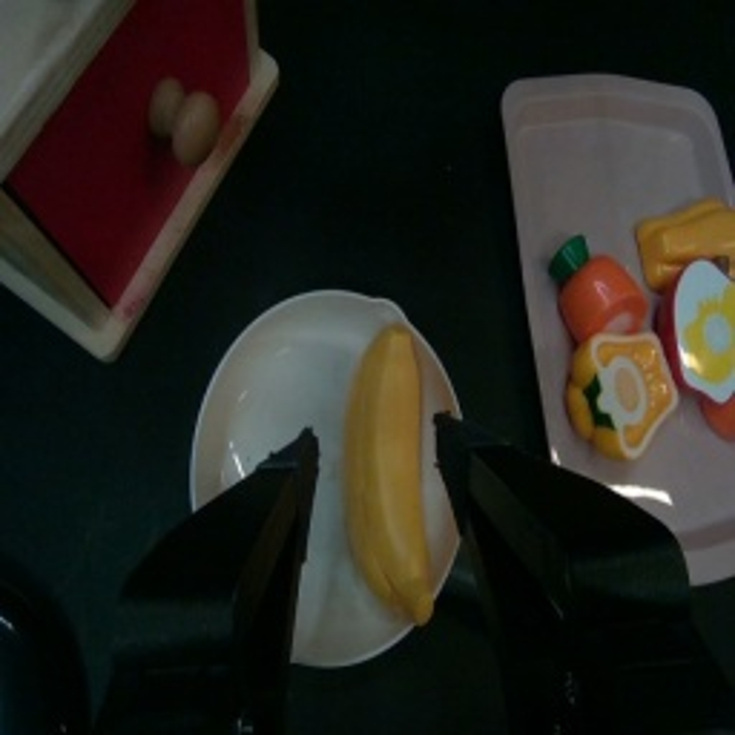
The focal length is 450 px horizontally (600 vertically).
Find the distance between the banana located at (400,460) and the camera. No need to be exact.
Roughly 20 centimeters
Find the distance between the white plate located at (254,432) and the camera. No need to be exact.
Roughly 21 centimeters
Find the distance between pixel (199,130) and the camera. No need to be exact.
Roughly 19 centimeters
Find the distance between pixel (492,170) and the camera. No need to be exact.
Roughly 28 centimeters
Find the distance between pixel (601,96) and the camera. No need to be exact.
Roughly 29 centimeters
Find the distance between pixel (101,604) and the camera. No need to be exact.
Roughly 20 centimeters
